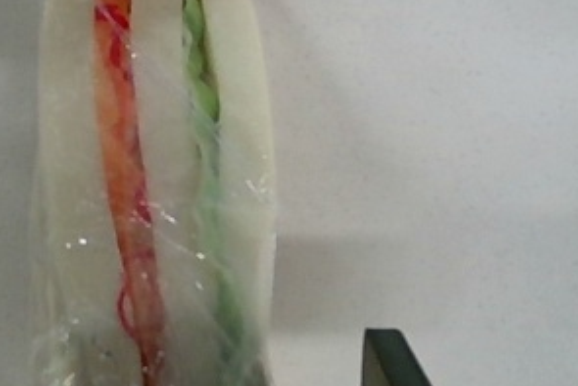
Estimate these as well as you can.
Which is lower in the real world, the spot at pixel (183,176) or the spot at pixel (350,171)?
spot at pixel (350,171)
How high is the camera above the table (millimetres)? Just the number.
186
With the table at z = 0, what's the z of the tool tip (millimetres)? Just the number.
47
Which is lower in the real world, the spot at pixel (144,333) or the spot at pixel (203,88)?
spot at pixel (203,88)
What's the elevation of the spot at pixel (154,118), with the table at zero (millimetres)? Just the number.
38
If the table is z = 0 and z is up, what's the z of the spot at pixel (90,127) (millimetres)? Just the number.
39
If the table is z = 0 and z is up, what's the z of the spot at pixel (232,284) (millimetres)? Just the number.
56
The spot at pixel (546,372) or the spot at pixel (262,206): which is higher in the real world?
spot at pixel (262,206)
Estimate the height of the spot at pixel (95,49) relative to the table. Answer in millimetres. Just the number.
27
